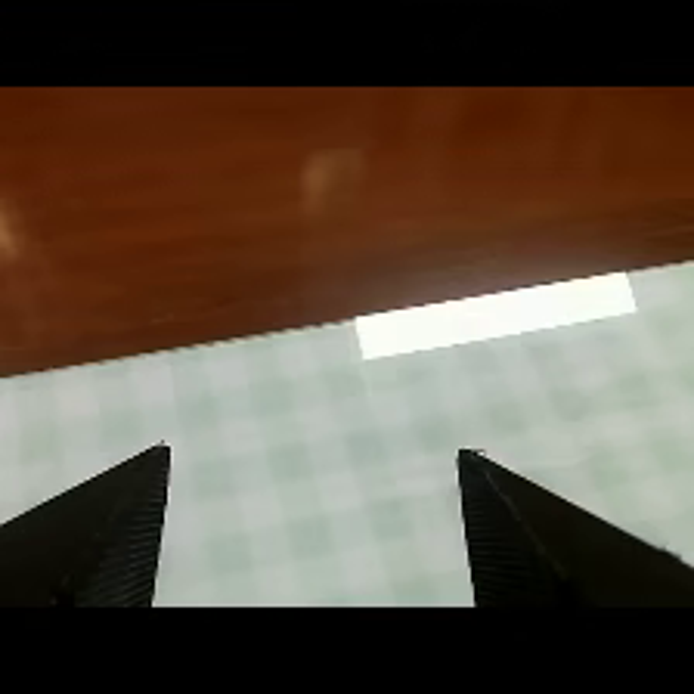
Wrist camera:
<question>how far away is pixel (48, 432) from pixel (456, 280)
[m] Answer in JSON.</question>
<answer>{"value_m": 0.474}</answer>
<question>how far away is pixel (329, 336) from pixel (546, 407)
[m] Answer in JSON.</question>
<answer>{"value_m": 0.241}</answer>
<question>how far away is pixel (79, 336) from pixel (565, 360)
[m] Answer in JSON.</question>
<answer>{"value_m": 0.528}</answer>
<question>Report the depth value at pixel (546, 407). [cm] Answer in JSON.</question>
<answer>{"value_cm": 78.2}</answer>
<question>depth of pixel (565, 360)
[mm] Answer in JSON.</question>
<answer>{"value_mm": 816}</answer>
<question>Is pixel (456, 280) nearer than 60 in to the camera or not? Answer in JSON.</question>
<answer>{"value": true}</answer>
